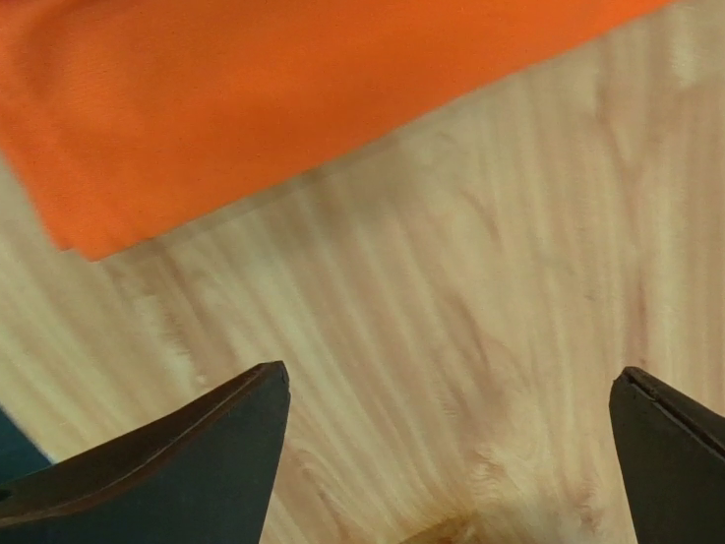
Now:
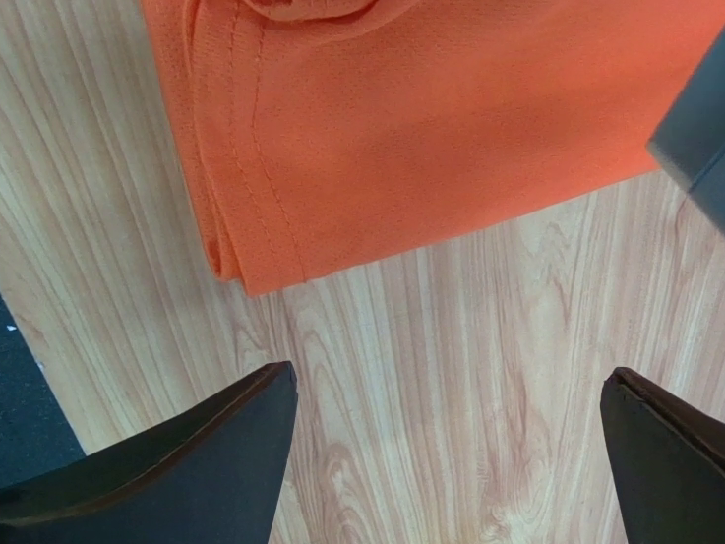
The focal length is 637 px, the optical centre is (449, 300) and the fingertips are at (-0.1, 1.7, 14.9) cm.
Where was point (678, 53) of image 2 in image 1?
out of view
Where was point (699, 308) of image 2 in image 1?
[667, 207]
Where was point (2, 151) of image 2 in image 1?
out of view
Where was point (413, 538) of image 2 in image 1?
[390, 480]
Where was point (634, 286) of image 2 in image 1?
[571, 190]
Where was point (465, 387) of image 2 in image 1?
[395, 316]
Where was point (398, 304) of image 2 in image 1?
[286, 235]
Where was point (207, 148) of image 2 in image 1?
out of view
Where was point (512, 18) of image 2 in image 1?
out of view
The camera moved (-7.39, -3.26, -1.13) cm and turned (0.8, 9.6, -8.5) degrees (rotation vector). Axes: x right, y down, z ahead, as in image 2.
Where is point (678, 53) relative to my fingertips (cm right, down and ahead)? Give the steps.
Same point in image 1: out of view, so can't triangulate
Depth by eye ≈ 22.4 cm
Right of the camera = (x - centre x) * depth / focal length = (678 - 449) * 22.4 / 637 = 8.1 cm
Down from the camera = (y - centre y) * depth / focal length = (53 - 300) * 22.4 / 637 = -8.7 cm
From the fingertips = (right, down, depth) - fingertips = (8.1, -8.7, 22.4) - (-0.1, 1.7, 14.9) = (8.2, -10.4, 7.5) cm
Would the fingertips close on that exact spot? no
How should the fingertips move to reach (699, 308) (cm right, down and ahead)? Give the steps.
Same point in image 1: (667, 207)
Lens distortion: small
Without the rotation = (667, 207) rotated by (-0.8, -9.6, 8.5) degrees = (563, 244)
Shift in x = 563 - 699 = -136 px
Pixels from centre = 563 - 449 = 114 px
Depth = (focal length * move right - pixels from centre * move ahead) / shift = (637 * (-7.39) - 114 * (-1.13)) / (-136) = (-4707.43 - (-128.82)) / (-136) = -4578.61 / (-136) = 33.7 cm
Right of the camera ≈ 13.4 cm
Down from the camera ≈ 0.4 cm
From the fingertips = (right, down, depth) - fingertips = (13.4, 0.4, 33.7) - (-0.1, 1.7, 14.9) = (13.5, -1.3, 18.8) cm
Would the fingertips close on that exact spot? no
